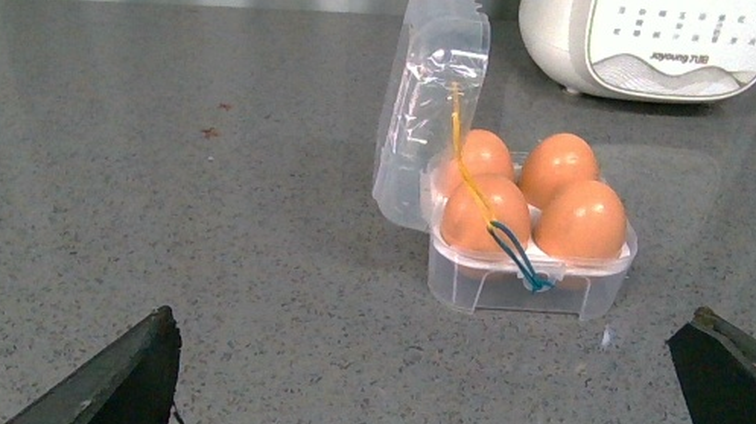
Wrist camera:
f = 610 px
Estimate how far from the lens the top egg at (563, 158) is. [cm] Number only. 31.6
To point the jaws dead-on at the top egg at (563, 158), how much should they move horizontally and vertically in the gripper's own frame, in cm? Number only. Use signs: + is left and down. -9.1, 6.9
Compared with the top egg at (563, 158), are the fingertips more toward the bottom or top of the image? bottom
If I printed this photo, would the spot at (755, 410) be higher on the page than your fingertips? no
